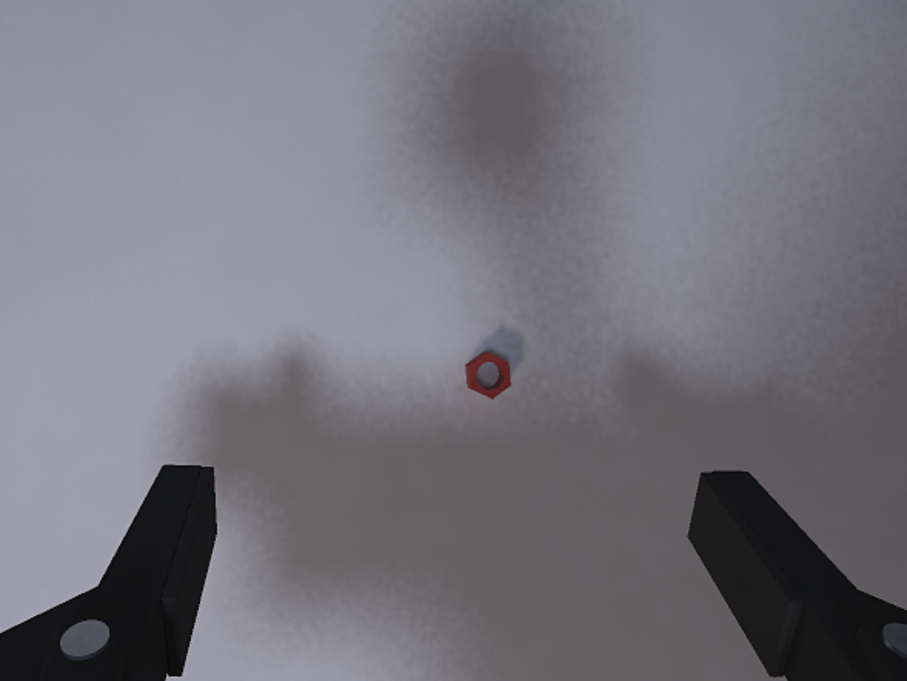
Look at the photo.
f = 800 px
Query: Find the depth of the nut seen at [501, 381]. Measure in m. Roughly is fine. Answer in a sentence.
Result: The depth is 0.19 m.
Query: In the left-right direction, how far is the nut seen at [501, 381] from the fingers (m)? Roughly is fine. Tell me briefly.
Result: About 0.02 m right, I think.
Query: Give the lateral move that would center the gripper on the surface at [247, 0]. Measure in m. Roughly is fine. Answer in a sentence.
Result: That's 0.04 m left.
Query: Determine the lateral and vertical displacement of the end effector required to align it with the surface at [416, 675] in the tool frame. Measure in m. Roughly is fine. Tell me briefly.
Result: 0.00 m left and 0.09 m down in the gripper's frame.
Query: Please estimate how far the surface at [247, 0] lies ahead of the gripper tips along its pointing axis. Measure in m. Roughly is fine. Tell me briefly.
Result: Roughly 0.11 m.
